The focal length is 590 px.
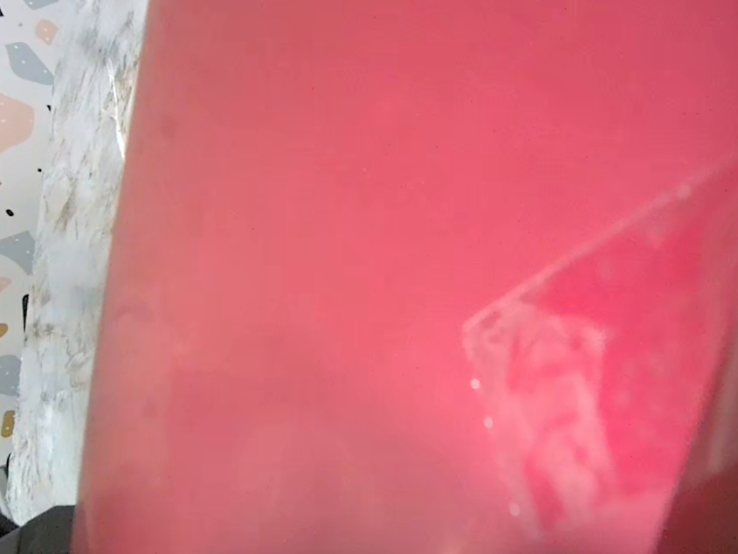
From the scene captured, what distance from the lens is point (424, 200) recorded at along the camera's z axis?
6.6 cm

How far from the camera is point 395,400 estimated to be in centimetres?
7.0

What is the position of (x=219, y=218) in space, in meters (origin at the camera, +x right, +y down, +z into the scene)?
(-0.022, -0.008, 0.097)

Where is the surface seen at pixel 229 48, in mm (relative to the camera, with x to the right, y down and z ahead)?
(-20, -32, 96)

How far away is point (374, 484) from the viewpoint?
7.2 centimetres

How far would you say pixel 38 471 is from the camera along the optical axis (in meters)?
0.51

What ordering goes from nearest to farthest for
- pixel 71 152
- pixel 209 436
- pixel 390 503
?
1. pixel 390 503
2. pixel 209 436
3. pixel 71 152

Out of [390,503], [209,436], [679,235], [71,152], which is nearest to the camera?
[679,235]

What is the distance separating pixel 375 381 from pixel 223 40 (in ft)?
0.19

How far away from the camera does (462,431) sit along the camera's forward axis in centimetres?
6.3

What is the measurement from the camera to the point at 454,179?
0.06 metres

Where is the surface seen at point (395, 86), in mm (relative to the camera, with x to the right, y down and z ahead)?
(4, -21, 70)

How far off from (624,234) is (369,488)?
42 mm

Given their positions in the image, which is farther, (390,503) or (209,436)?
(209,436)

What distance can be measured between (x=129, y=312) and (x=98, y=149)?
367 millimetres

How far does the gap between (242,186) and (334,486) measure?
0.04m

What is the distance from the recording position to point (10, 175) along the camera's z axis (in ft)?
2.04

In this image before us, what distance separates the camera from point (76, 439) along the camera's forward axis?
0.44m

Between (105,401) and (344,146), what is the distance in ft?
0.26

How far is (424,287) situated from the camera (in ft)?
0.22

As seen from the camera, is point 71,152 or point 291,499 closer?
point 291,499

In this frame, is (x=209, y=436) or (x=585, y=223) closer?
(x=585, y=223)

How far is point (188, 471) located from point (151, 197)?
0.151 ft
